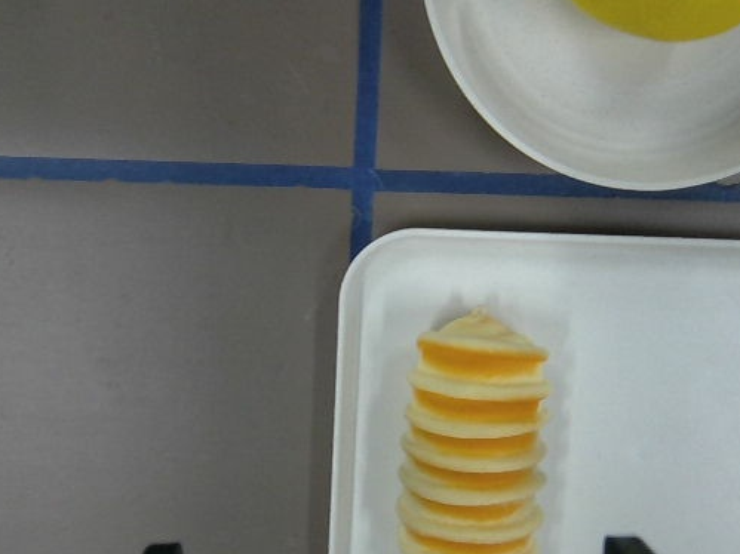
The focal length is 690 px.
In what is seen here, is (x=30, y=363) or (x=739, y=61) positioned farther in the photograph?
(x=30, y=363)

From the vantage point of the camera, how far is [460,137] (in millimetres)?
316

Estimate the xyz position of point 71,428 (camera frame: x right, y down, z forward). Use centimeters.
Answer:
(-15.0, 7.6, 33.7)

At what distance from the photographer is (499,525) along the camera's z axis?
304mm

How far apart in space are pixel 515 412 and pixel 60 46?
25.5 cm

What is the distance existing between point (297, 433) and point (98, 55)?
199 millimetres

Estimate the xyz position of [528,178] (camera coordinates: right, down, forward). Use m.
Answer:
(0.072, -0.045, 0.321)

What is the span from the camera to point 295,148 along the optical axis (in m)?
0.31

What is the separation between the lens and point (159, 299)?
0.33 meters

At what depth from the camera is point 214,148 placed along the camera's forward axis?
0.31 m

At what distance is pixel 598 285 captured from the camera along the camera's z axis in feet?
1.08

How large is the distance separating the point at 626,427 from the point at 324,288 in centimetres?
16.4

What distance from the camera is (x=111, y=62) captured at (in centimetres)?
30.3

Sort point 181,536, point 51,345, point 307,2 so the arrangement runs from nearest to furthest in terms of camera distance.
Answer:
point 307,2 < point 51,345 < point 181,536

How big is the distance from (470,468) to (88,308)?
0.19m

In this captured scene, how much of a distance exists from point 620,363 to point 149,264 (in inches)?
9.08

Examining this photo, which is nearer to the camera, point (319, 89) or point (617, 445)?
point (319, 89)

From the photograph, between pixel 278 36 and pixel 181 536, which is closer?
pixel 278 36

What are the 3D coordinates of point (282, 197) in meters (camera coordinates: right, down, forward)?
(-0.040, -0.037, 0.318)

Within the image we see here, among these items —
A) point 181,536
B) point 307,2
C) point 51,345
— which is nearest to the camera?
point 307,2

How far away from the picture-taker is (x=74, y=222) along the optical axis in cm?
31.7

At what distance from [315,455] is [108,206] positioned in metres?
0.16

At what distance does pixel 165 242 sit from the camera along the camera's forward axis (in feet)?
1.05
